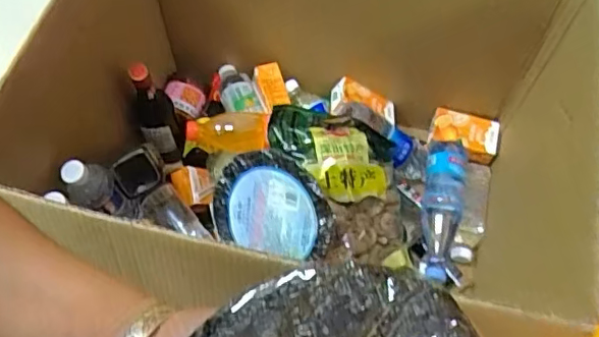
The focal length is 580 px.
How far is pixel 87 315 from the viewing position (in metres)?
0.284

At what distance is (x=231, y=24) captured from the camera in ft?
3.317

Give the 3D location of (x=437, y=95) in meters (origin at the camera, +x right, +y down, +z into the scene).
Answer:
(0.238, -0.127, 1.015)

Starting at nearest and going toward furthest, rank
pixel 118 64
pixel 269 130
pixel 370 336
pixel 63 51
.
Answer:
pixel 370 336 < pixel 63 51 < pixel 118 64 < pixel 269 130

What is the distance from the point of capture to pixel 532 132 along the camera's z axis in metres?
0.925

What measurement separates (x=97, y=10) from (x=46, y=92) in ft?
0.455

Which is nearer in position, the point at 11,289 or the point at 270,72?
the point at 11,289

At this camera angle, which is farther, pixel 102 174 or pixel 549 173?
pixel 549 173

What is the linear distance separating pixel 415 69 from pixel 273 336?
802 millimetres

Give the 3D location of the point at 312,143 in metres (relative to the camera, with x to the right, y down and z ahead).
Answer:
(0.018, -0.038, 0.863)

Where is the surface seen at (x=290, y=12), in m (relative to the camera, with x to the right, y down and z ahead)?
(-0.015, -0.265, 0.978)

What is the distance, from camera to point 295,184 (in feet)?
2.562

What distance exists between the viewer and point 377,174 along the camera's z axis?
0.870 m

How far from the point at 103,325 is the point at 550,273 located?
2.672ft

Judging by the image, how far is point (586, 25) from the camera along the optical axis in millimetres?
751

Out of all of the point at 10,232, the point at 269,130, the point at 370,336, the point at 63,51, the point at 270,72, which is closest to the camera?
the point at 370,336

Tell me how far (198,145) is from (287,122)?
0.517 feet

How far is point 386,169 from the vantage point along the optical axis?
889 millimetres

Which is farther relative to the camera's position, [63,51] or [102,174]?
[102,174]

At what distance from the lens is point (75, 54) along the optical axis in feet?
2.349

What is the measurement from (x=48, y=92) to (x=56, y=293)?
52.6 cm

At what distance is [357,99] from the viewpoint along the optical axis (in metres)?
0.973
